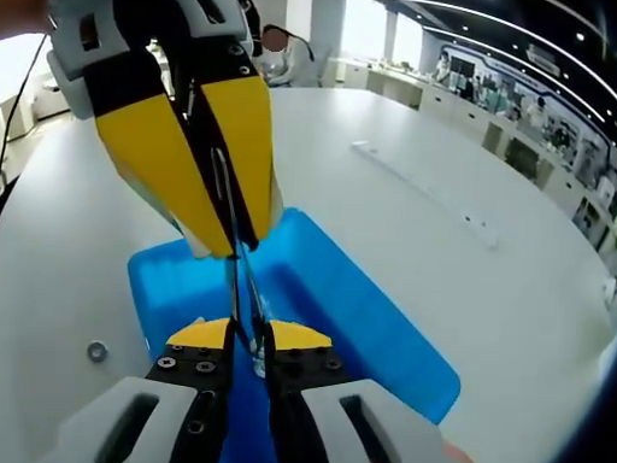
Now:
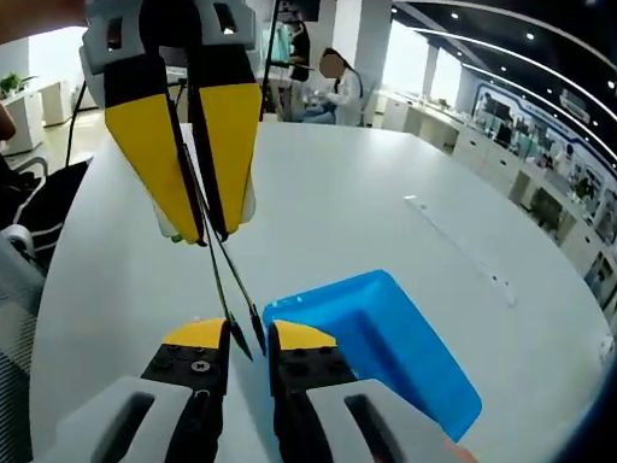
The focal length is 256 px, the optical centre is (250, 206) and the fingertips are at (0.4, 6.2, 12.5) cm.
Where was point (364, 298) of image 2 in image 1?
[284, 249]
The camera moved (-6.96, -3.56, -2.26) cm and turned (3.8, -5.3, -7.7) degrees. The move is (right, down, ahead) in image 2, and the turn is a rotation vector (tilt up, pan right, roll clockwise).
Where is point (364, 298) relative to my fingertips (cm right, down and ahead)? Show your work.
Same point in image 1: (284, 249)
Lens distortion: too large to triangulate
Depth by eye ≈ 20.8 cm
Right of the camera ≈ 10.5 cm
Down from the camera ≈ 8.5 cm
Offset = (right, down, depth) − fingertips = (10.5, 8.5, 20.8) − (0.4, 6.2, 12.5) = (10.1, 2.3, 8.3) cm
Would closing now pinch that exact spot? no
